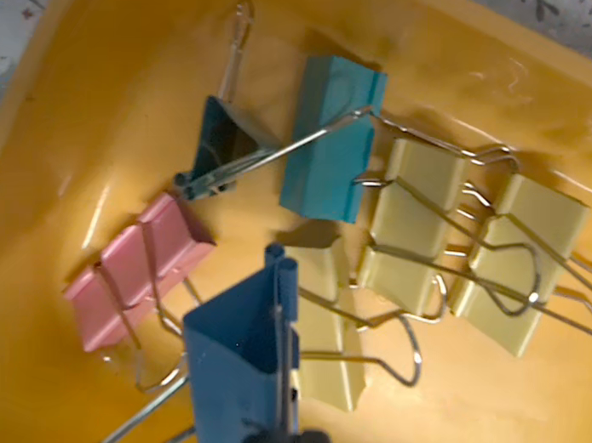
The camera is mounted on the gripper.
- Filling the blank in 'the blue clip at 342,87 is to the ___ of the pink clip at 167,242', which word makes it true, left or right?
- Right
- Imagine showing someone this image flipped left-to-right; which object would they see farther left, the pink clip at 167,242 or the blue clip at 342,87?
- The blue clip
